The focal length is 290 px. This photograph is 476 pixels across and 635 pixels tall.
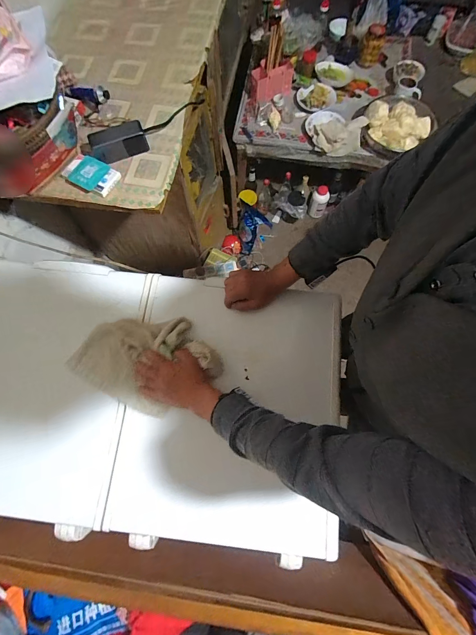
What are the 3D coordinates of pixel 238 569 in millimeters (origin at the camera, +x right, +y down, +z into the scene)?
(2, 670, 767)

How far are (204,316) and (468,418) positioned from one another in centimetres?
52.5

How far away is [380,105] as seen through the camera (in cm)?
118.8

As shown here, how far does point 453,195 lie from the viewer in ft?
0.853

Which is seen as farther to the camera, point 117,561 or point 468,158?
point 117,561

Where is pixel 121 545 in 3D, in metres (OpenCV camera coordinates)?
(-0.271, 0.531, 0.672)

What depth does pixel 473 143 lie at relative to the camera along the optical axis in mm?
247

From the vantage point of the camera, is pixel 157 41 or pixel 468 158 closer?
pixel 468 158

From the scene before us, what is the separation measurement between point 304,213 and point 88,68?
109.5cm

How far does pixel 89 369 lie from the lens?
1.941 feet

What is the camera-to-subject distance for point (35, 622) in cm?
67.9

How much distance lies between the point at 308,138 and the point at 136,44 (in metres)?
0.749

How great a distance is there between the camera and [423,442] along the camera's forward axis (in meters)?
0.235

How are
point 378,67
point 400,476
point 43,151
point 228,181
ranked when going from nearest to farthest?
point 400,476 → point 43,151 → point 228,181 → point 378,67

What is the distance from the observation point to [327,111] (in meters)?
1.320

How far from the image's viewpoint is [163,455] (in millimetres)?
569

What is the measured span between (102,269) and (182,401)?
14.78 inches

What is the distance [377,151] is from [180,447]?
140.0 cm

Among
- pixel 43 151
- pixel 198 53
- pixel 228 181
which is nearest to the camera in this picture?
pixel 43 151

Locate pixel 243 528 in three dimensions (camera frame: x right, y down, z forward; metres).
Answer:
(0.011, 0.396, 0.541)

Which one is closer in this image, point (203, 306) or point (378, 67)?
point (203, 306)

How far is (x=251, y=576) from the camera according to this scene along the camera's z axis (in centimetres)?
76.0

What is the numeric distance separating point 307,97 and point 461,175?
137.2cm
